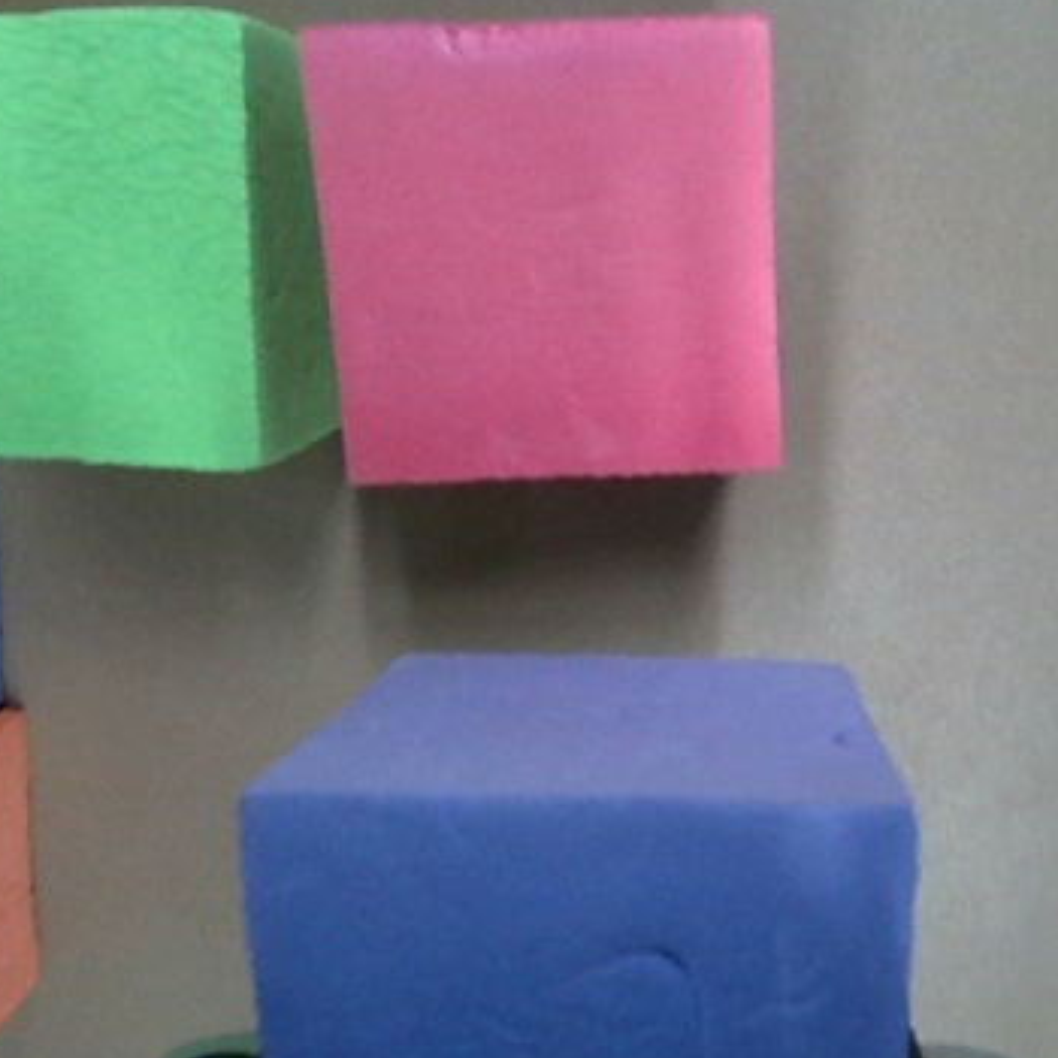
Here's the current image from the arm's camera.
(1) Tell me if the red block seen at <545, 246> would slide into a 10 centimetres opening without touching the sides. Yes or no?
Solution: Yes.
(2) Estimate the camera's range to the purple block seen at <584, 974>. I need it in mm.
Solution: 102 millimetres.
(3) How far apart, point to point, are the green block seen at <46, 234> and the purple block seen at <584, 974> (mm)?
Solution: 118 millimetres.
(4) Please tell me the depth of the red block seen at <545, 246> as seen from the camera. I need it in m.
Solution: 0.151 metres.
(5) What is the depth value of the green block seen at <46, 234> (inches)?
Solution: 5.9 inches.
